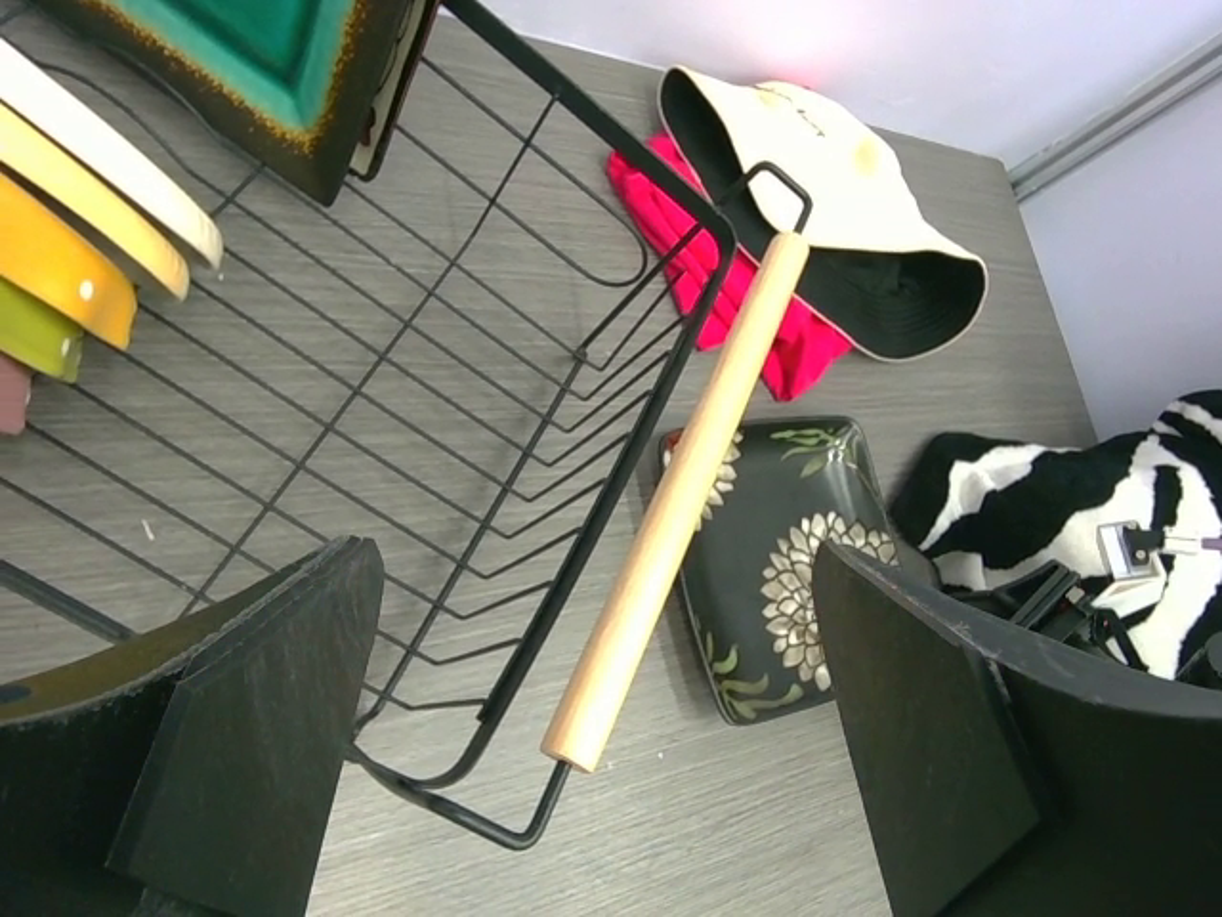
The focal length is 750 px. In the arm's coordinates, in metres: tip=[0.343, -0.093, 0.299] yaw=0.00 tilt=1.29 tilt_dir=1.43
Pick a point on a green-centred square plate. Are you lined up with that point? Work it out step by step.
Green-centred square plate: pixel (298, 81)
Where the gripper would land if lowered straight down: (356, 680)
Offset right in the image ≈ -0.078 m
Offset up in the image ≈ 0.287 m
Image right, in the arm's axes = (cos(yaw), sin(yaw)) = (cos(0.00), sin(0.00)) = (1.000, 0.000)
Image up, in the arm's axes = (-sin(yaw), cos(yaw)) = (0.000, 1.000)
Move = offset right * image right + offset up * image up = -0.078 * (1.000, 0.000) + 0.287 * (0.000, 1.000) = (-0.078, 0.287) m
Target = tip + move = (0.343, -0.093) + (-0.078, 0.287) = (0.265, 0.194) m
Length of the move = sqrt((-0.078)^2 + 0.287^2) = 0.297 m
Lined up (within 0.02 m)? 0.297 >= 0.02, so no
